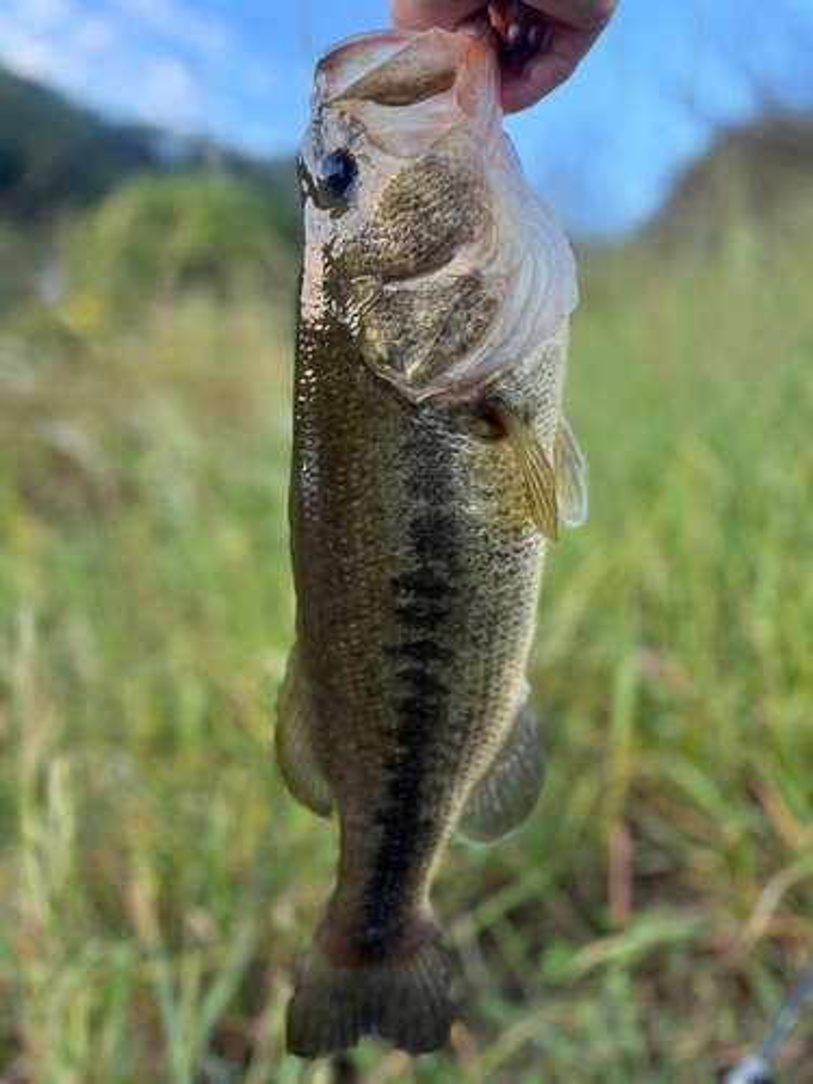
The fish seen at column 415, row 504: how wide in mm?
That'd be about 99 mm.

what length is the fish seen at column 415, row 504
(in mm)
Roughly 350 mm at its longest.

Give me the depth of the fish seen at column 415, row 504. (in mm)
Around 345 mm.

